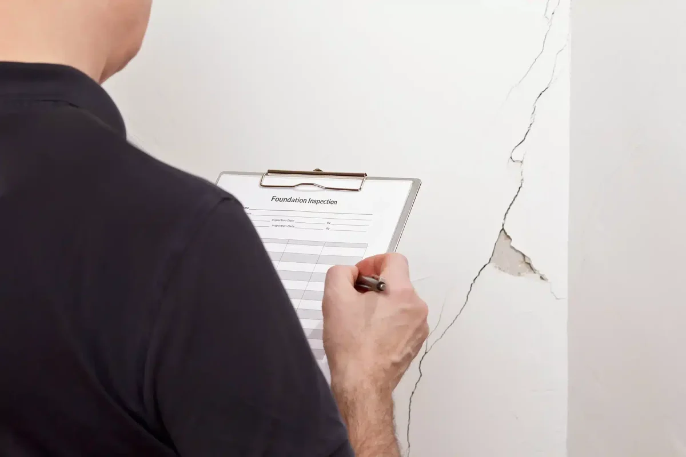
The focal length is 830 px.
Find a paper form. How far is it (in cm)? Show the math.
Pixel: (319, 234)
Edge pixels: (265, 247), (401, 212)
Size in pixels = sqrt((401 - 265)**2 + (247 - 212)**2) = 140 px
Physical size ~ 15.5 cm
Distance = focal length * physical size / size in pixels = 830 * 15.5 / 140 = 91.9 cm
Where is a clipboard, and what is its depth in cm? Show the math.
Pixel: (336, 179)
Edge pixels: (220, 172), (412, 205)
Size in pixels = sqrt((412 - 220)**2 + (205 - 172)**2) = 195 px
Physical size ~ 22.3 cm
Distance = focal length * physical size / size in pixels = 830 * 22.3 / 195 = 94.9 cm
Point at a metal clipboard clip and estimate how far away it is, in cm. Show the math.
Pixel: (312, 174)
Edge pixels: (262, 178), (365, 179)
Size in pixels = sqrt((365 - 262)**2 + (179 - 178)**2) = 103 px
Physical size ~ 11.9 cm
Distance = focal length * physical size / size in pixels = 830 * 11.9 / 103 = 95.9 cm
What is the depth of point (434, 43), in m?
1.122
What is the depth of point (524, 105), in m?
1.096
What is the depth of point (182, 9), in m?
1.205
